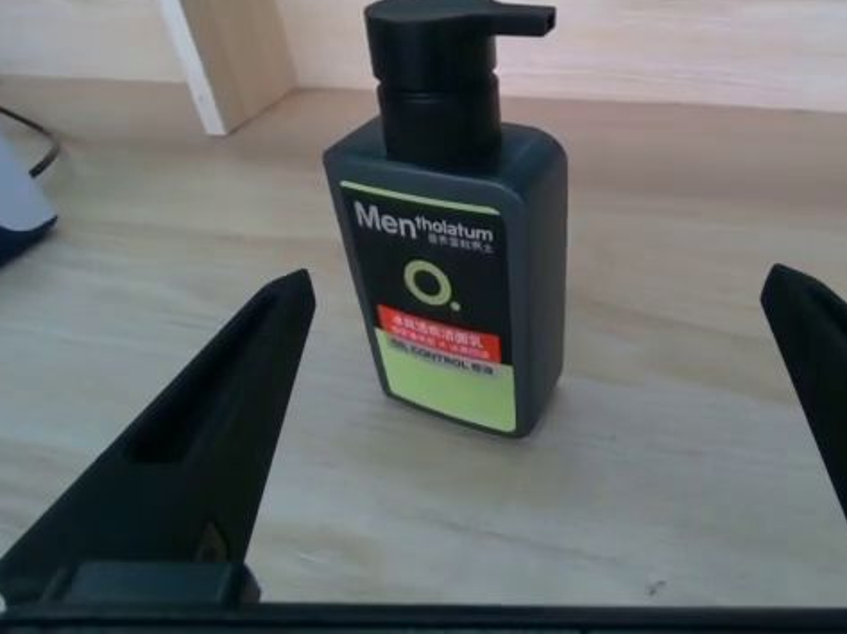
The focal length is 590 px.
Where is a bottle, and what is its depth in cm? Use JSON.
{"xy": [448, 178], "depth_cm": 14.7}
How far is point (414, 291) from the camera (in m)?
0.174
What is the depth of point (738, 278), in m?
0.269
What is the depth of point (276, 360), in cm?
10.0
